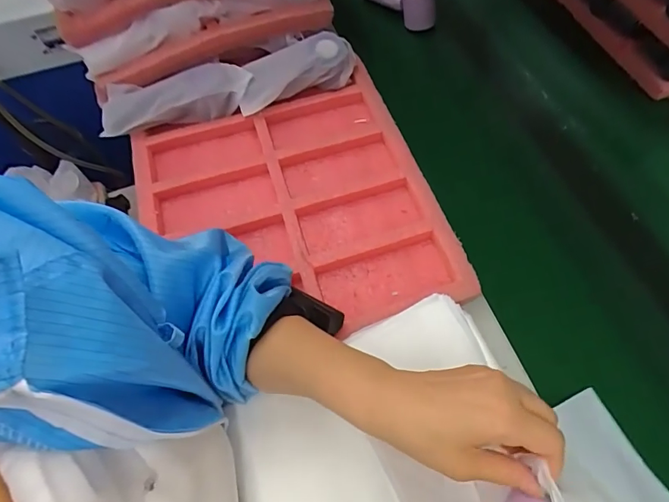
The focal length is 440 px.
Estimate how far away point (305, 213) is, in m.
0.509
